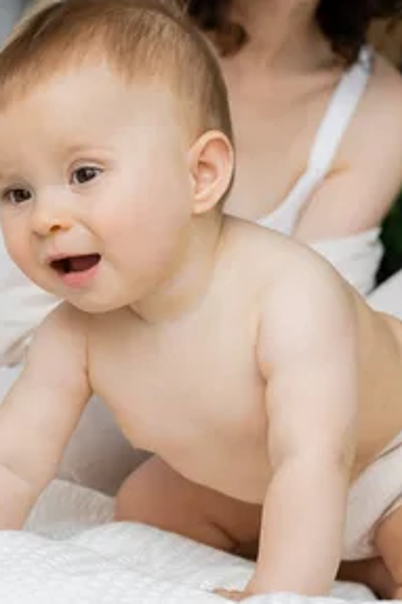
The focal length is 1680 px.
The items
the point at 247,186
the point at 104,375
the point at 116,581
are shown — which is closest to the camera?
the point at 116,581

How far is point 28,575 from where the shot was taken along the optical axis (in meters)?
0.93

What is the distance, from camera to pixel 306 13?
70.8 inches

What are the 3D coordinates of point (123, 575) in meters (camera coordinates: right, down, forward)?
(-0.04, 0.15, 0.95)

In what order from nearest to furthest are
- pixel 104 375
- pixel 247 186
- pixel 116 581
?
pixel 116 581, pixel 104 375, pixel 247 186

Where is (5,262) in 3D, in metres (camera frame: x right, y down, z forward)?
(-0.19, -0.04, 1.64)

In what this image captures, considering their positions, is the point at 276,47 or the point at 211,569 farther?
the point at 276,47

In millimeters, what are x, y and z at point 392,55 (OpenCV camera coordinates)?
(323, -415, 2817)

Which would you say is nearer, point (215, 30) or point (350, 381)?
point (350, 381)

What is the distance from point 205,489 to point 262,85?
0.60m

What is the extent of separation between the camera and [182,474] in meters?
1.30

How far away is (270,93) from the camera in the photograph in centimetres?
178

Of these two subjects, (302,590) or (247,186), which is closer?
(302,590)

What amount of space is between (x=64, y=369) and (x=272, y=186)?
1.93 feet

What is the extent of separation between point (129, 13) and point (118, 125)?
3.2 inches

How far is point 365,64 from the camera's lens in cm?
182

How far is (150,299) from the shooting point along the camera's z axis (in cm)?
114

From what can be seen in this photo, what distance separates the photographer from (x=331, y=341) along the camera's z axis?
3.58 ft

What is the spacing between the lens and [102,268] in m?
1.03

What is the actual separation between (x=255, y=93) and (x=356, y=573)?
60 centimetres

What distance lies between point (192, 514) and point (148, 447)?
14 centimetres

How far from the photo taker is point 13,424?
1.16 m

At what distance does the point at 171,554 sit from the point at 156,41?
38 cm
